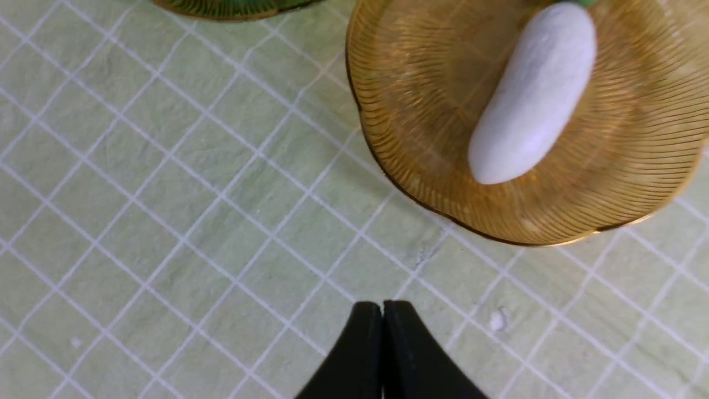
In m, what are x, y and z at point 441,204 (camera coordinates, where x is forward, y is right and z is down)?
(0.330, 0.050, -0.002)

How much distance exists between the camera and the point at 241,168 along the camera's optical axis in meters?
0.36

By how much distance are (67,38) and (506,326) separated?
1.251 feet

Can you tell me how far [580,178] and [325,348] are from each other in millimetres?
213

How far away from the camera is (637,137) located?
1.164 ft

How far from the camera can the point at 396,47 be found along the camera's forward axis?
0.36 m

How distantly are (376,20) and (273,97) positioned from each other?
0.300ft

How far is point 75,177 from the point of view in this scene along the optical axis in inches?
14.26

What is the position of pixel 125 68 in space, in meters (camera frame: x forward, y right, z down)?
(0.372, -0.176, -0.103)

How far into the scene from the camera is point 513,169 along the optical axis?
316 mm

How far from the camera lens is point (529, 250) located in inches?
13.91

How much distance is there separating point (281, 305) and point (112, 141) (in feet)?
0.56

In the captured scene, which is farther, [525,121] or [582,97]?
[582,97]

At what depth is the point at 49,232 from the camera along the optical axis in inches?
14.06

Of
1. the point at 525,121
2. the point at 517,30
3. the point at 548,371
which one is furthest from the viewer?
the point at 517,30

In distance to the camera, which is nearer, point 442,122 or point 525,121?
point 525,121

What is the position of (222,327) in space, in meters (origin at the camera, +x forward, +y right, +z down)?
(0.348, -0.098, 0.082)

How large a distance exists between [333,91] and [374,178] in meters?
0.07

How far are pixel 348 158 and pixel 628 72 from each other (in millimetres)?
211

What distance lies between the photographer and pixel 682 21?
0.34 metres

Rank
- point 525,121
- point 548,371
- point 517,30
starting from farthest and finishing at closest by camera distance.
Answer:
1. point 517,30
2. point 548,371
3. point 525,121

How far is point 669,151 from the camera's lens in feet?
1.11

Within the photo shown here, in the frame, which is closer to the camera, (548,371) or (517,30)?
(548,371)
